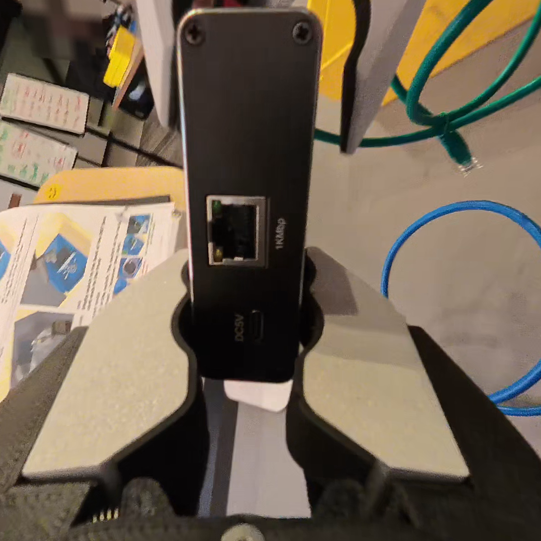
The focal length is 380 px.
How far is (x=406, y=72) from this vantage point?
1.365 feet

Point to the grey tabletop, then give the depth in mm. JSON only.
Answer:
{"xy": [530, 175], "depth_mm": 317}

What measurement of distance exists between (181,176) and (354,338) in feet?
1.453

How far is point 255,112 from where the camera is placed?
0.250 ft

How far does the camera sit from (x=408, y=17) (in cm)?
11.4

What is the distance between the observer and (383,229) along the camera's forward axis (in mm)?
422

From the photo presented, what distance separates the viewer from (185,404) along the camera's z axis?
7.0cm

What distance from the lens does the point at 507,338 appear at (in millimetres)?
299

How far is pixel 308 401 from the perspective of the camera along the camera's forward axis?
0.237 feet

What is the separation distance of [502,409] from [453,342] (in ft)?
0.211

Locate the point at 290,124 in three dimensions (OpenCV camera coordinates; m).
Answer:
(0.004, -0.029, 0.077)

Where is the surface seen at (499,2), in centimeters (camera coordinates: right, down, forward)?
(18.7, -22.0, 33.7)

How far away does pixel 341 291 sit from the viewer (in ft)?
0.343
